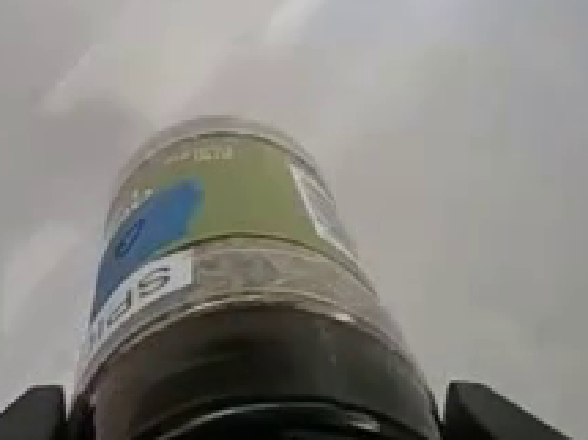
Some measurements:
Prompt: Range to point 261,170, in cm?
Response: 13.3 centimetres or so.

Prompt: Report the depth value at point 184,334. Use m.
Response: I'd estimate 0.091 metres.

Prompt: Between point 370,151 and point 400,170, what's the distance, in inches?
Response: Straight line: 0.5 inches.

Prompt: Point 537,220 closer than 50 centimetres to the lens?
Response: Yes.

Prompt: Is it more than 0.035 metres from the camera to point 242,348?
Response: Yes.

